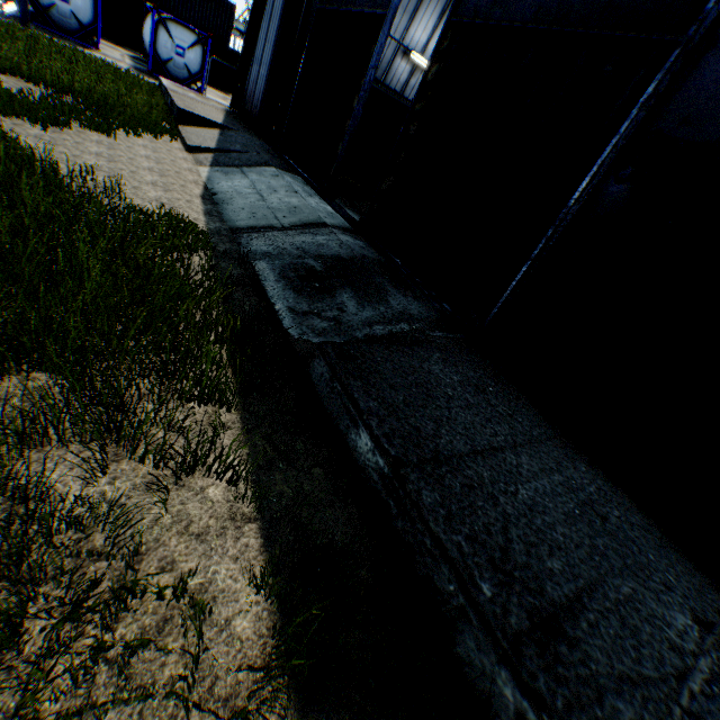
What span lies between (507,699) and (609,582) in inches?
58.1

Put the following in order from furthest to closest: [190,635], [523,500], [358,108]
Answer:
[358,108] > [523,500] > [190,635]

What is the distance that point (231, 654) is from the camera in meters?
2.26

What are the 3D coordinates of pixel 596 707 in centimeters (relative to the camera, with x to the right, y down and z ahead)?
(146, 214, 222)

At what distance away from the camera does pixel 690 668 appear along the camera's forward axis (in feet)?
8.96

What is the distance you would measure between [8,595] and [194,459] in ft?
4.04

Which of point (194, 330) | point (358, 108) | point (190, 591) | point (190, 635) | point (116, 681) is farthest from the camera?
point (358, 108)

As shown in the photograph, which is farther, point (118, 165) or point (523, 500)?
point (118, 165)

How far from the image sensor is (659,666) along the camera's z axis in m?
2.64

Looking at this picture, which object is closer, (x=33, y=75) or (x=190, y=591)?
(x=190, y=591)

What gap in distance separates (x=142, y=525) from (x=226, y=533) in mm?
594

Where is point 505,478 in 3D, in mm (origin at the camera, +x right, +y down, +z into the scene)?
(1476, 1202, 3646)

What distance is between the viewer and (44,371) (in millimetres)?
3215

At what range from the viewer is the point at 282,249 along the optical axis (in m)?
7.31

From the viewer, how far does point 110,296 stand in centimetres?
387

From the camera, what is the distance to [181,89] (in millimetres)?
16828

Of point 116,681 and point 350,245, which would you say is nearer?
point 116,681

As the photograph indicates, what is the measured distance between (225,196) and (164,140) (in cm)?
448

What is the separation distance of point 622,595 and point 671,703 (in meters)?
0.70

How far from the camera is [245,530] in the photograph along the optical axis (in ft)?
9.47

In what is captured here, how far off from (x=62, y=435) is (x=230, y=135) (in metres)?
13.9

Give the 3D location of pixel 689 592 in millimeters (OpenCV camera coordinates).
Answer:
(3122, 2204, 3416)

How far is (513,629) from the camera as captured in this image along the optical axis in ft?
7.89
